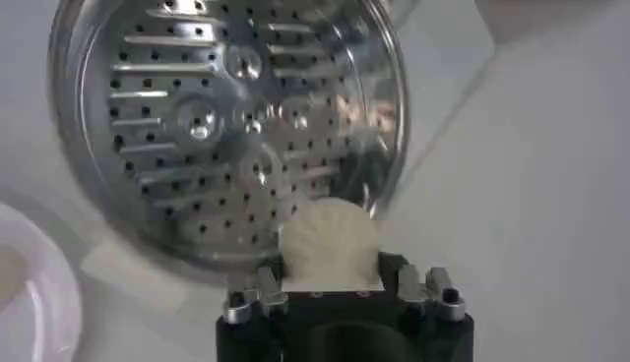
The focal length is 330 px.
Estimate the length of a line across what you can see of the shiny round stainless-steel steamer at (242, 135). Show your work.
Actual size: about 29.6 cm
Edge pixels: (61, 135), (405, 135)
Apparent size = 405 - 61 = 344 px
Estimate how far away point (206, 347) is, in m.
0.44
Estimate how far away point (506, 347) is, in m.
0.62
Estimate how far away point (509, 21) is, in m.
0.77
